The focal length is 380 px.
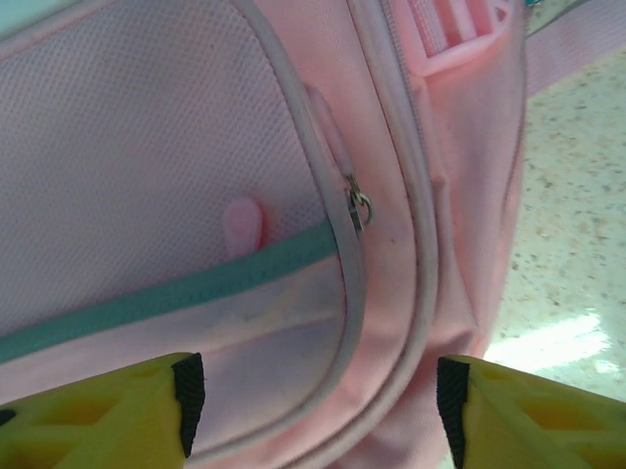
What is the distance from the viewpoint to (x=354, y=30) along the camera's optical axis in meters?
0.124

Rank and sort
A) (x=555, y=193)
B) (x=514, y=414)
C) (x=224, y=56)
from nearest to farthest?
(x=514, y=414)
(x=224, y=56)
(x=555, y=193)

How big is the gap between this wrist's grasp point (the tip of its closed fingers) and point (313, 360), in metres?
0.025

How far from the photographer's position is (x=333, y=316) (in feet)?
0.374

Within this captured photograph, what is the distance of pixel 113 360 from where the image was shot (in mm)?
128

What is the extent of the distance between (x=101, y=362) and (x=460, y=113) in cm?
15.2

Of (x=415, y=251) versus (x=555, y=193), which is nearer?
(x=415, y=251)

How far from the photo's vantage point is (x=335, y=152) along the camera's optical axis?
11.9cm

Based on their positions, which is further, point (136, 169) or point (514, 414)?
point (136, 169)

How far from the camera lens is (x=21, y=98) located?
0.120 metres

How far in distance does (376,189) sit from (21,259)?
12.4 cm

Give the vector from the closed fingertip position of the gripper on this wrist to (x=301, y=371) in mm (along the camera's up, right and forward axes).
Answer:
(-9, -5, 26)

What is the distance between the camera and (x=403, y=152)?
127 mm

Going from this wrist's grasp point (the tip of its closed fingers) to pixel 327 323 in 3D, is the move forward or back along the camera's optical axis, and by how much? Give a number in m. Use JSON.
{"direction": "forward", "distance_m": 0.022}

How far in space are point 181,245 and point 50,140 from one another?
55 millimetres

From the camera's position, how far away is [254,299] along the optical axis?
0.376 ft

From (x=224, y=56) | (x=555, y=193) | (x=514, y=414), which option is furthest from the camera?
(x=555, y=193)

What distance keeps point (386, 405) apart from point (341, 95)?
10.8 centimetres

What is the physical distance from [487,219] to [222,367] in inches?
4.09

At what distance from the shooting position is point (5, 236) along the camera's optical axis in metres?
0.129

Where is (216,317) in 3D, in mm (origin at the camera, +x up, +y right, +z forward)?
(-26, -30, 118)

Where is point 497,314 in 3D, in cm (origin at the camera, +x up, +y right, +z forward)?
(-4.1, 9.4, 19.3)

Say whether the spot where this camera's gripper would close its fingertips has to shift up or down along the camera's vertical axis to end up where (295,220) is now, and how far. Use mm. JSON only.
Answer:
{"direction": "up", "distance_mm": 38}

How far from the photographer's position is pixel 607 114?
0.178 meters

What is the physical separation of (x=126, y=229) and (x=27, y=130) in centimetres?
4.4

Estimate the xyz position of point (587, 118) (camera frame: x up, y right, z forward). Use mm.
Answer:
(55, 131, 180)

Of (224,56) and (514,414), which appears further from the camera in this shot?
(224,56)
